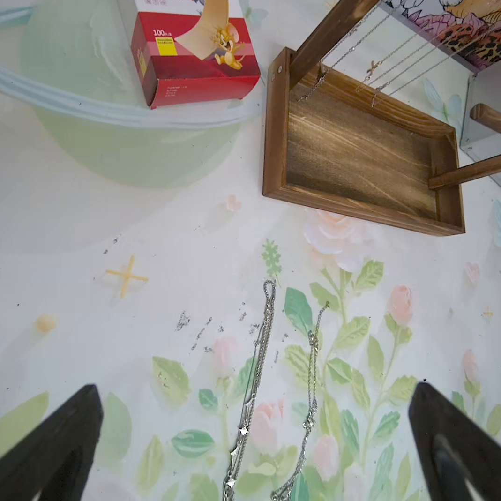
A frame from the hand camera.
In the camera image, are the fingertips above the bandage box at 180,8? no
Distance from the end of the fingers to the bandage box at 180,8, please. 30.0 cm
